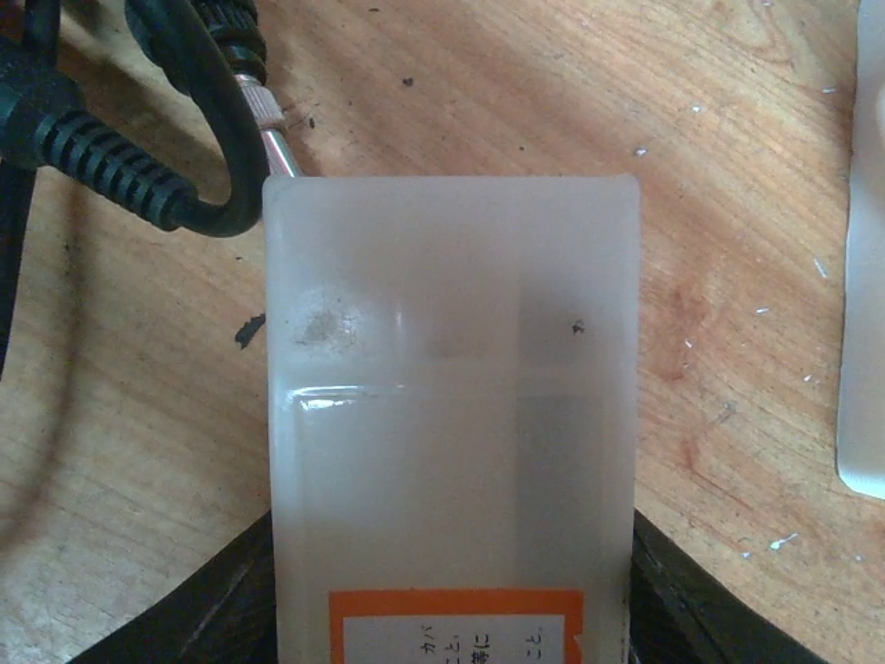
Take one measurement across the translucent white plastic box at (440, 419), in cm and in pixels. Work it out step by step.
Physical size ≈ 4.7 cm
Endpoints: (268, 419), (636, 419)
Size in pixels = 636 - 268 = 368 px
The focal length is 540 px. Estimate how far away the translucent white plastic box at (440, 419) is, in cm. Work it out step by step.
Depth = focal length × physical size / size in pixels = 540 × 4.7 / 368 = 6.9 cm
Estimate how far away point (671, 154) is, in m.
0.143
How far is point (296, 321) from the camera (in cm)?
6.8
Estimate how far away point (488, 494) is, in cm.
6.8
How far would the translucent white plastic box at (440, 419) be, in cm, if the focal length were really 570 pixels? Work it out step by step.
Depth = focal length × physical size / size in pixels = 570 × 4.7 / 368 = 7.3 cm
